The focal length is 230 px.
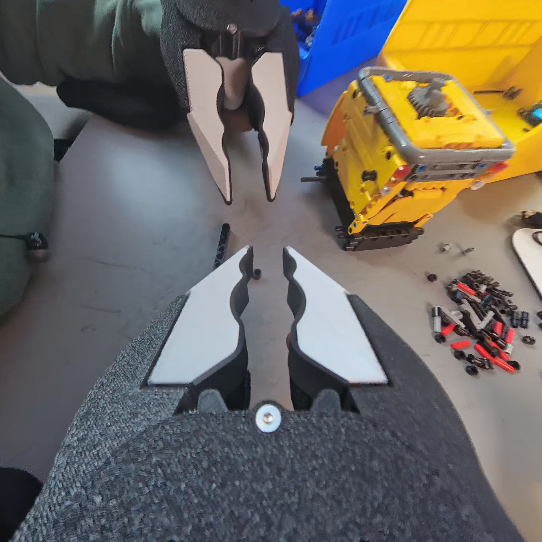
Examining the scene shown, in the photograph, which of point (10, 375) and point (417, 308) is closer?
point (10, 375)

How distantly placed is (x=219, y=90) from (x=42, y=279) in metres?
0.196

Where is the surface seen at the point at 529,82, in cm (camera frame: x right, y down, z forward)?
(41.6, -30.4, 36.6)

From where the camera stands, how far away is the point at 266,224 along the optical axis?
0.226 meters

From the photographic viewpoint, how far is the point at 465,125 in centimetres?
15.2

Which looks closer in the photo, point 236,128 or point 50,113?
point 236,128

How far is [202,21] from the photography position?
0.152m

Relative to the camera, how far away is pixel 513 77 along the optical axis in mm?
381

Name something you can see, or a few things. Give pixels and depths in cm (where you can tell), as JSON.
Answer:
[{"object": "model", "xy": [410, 152], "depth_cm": 13.4}, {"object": "single black peg", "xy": [257, 274]}]

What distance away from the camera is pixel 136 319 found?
17.3cm

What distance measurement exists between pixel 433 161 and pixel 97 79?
1.143 ft

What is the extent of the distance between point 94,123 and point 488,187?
48.3cm

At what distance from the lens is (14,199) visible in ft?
0.556

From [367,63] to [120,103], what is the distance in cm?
40.4

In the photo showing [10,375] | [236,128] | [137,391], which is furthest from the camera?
[236,128]

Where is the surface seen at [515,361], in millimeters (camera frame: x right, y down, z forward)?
(205, 76, 191)

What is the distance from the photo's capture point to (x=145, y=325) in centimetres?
17.2

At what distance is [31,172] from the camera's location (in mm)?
190
